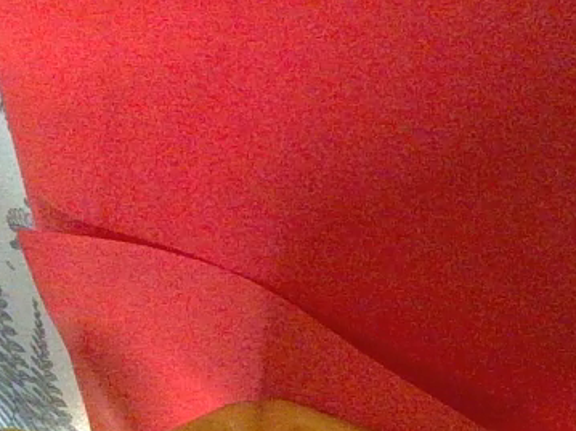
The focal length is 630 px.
Prompt: please estimate depth for the point at <182, 66>
I need it in millimetres.
Response: Around 80 mm

Prompt: How far would I have to move to get from the red paper near <347, 52> to the point at <182, 66> in a straight line in millimetres?
Response: Around 26 mm

Prompt: distance from camera to the point at <18, 271> in millimetres?
Response: Around 135 mm

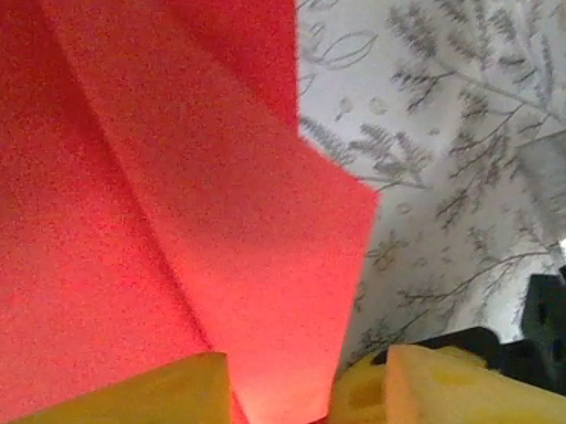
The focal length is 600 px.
Prompt: please estimate depth for the point at <115, 40>
I need it in millimetres.
Response: Around 118 mm

Prompt: How far would I have to move to get from the folded bright red paper sheet near <34, 130> to the point at <115, 40> in a straight line in millimetres?
Response: Around 24 mm

Prompt: distance from camera to the folded bright red paper sheet near <34, 130> in millimetres?
Response: Around 117 mm

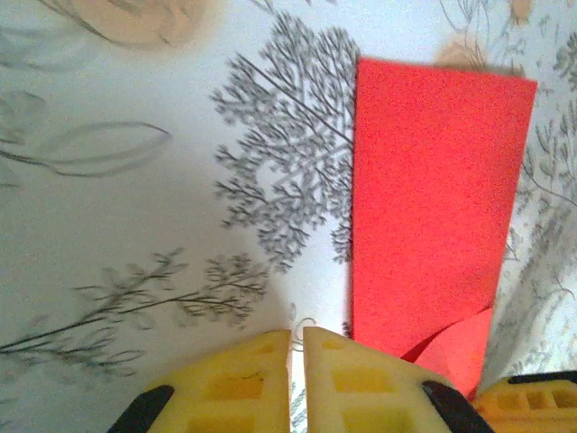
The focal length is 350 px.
Prompt: please estimate depth for the paper near <433, 198>
I need it in millimetres.
Response: Around 122 mm

Prompt: How far would I have to move to get from the point at <299, 388> to the point at <21, 138> in a straight line in millimetres?
Response: Around 77 mm

Prompt: distance from camera to the point at <299, 388> in millimetres?
Response: Around 87 mm

